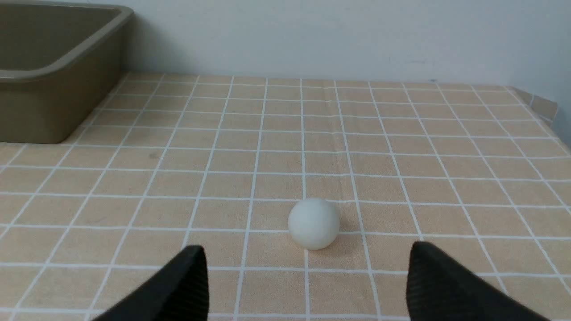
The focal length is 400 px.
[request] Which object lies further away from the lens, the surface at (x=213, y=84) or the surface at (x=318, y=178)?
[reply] My answer is the surface at (x=213, y=84).
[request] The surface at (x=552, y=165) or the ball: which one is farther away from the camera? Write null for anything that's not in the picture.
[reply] I'd go with the surface at (x=552, y=165).
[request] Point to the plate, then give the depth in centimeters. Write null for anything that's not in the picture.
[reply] null
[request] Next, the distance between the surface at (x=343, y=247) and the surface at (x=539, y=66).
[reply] Just about 44.1 cm.
